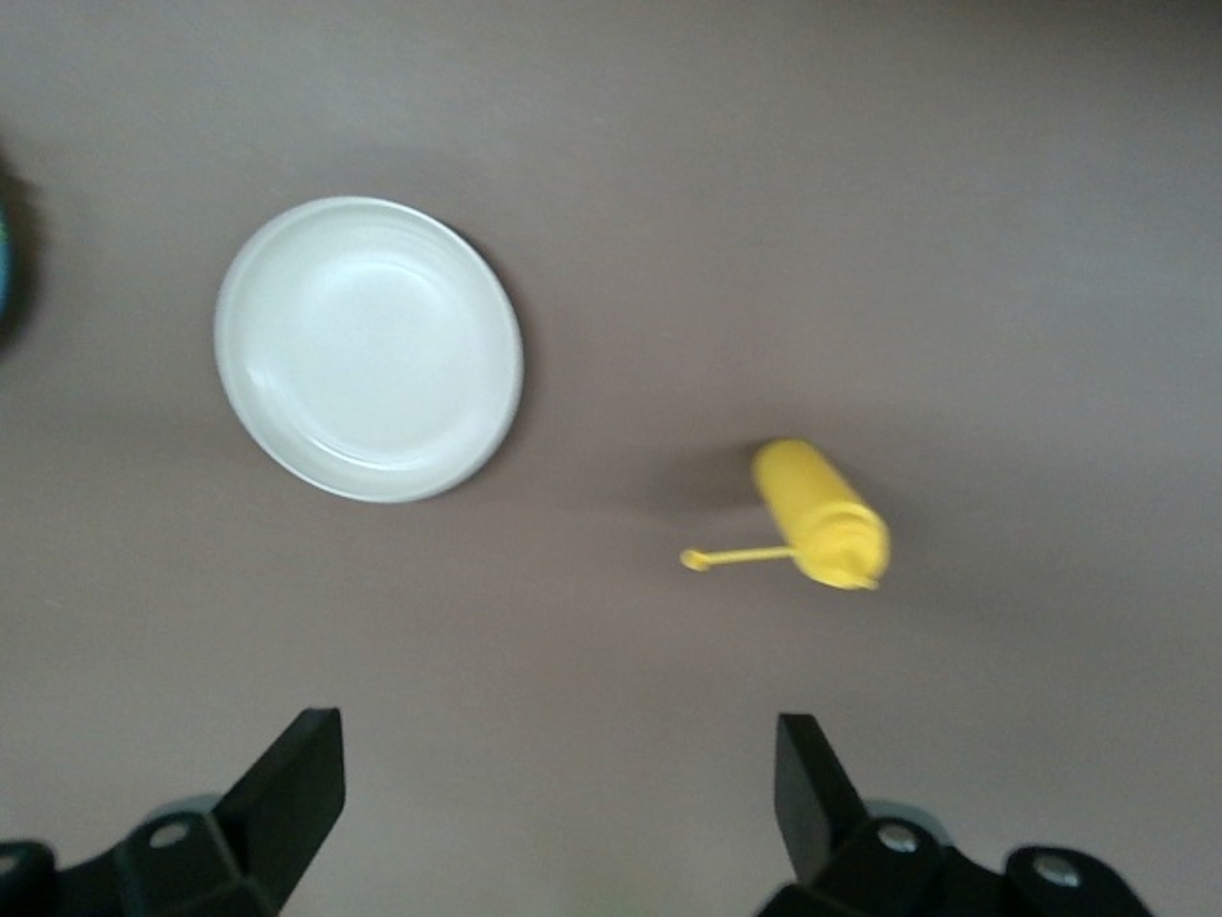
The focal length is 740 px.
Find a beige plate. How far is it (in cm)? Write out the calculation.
Position in the image: (367, 348)
Opposite edges: (235, 260), (502, 438)
Span in the image = √((502 - 235)² + (438 - 260)²) = 321 px
Physical span ≈ 20.3 cm
Depth = focal length × physical span / span in the image = 740 × 20.3 / 321 = 46.8 cm
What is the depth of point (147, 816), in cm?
61.8
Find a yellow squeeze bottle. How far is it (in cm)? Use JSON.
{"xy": [820, 512], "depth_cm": 39.1}
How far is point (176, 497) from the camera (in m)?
0.54
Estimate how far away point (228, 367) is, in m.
0.49
